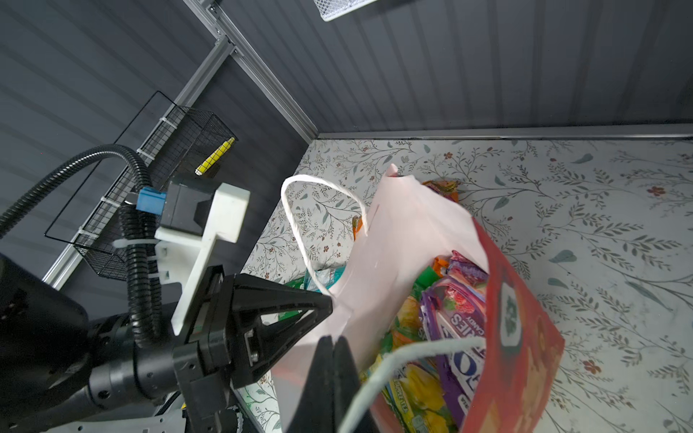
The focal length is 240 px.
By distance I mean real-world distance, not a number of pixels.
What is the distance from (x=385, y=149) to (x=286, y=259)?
1.313 feet

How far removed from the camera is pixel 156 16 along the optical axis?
0.561m

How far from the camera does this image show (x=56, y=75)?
47.0cm

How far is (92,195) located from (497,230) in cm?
82.7

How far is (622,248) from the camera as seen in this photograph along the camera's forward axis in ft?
1.095

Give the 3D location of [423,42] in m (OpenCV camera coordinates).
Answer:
(0.168, -0.296, 0.454)

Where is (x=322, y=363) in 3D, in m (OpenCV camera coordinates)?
(-0.004, 0.045, 0.076)

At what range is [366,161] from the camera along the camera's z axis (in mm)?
688

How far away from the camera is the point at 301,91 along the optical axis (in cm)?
75.8

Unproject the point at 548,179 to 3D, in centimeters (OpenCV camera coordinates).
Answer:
(37.2, -5.1, 42.0)

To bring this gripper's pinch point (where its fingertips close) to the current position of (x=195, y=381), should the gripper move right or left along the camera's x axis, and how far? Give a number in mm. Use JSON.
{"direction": "left", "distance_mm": 78}

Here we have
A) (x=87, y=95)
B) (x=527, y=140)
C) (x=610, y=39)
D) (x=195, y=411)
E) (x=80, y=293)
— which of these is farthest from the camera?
(x=80, y=293)

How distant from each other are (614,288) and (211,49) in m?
0.922

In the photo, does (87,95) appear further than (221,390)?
Yes

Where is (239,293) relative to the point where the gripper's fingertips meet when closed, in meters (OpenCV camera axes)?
(-0.068, 0.006, 0.083)

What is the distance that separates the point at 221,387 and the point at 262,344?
0.046 m

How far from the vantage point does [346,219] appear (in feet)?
2.085

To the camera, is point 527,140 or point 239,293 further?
point 527,140

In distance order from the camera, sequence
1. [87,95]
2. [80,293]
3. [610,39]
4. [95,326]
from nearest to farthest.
1. [95,326]
2. [610,39]
3. [87,95]
4. [80,293]

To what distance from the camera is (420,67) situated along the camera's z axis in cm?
50.2

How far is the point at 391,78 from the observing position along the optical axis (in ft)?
1.828

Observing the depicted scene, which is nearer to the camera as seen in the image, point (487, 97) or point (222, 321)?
point (222, 321)

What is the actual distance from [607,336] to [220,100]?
885 millimetres

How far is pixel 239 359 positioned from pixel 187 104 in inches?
25.39

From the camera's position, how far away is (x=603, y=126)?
0.417 metres

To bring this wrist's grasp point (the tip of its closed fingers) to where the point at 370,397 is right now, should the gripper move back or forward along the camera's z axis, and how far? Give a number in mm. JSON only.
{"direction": "back", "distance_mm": 30}

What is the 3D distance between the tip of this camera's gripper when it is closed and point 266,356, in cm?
11.9
